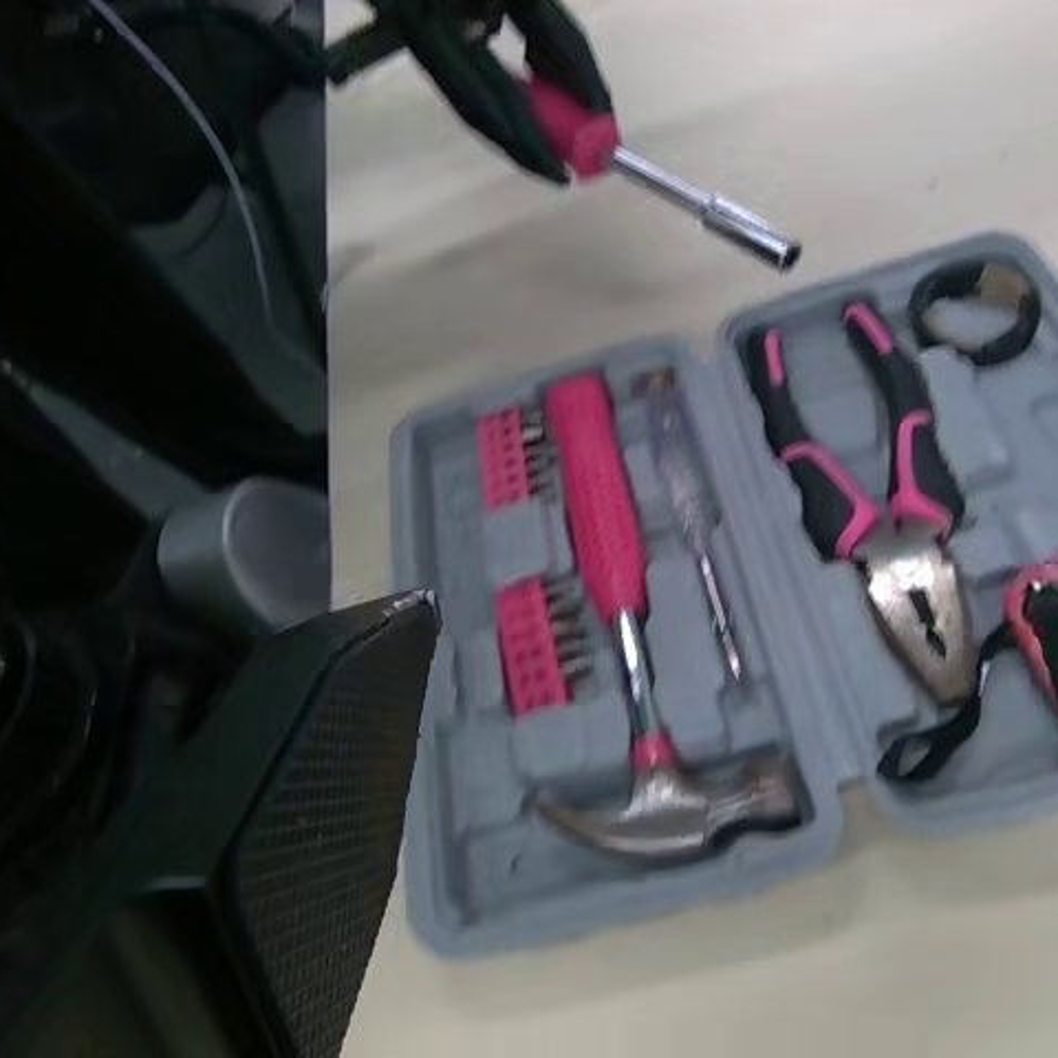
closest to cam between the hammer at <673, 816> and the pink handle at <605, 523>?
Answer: hammer
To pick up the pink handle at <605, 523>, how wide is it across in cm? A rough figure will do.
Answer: 2
